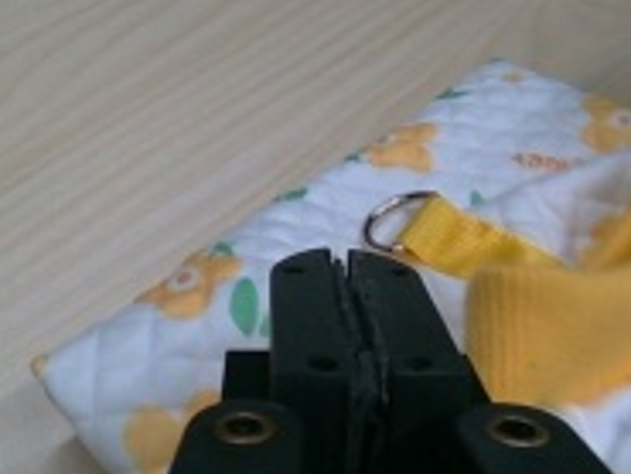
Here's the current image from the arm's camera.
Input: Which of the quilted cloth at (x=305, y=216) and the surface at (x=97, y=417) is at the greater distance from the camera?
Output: quilted cloth at (x=305, y=216)
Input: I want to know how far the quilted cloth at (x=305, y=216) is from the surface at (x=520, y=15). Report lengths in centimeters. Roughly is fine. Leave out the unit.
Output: 18
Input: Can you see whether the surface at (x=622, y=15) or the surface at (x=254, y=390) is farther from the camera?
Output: surface at (x=622, y=15)
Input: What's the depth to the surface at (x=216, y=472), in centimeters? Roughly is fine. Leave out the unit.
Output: 6
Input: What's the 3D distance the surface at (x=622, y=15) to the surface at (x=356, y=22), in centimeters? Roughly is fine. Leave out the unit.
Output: 12
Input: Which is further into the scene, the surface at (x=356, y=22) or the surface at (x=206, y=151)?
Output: surface at (x=356, y=22)
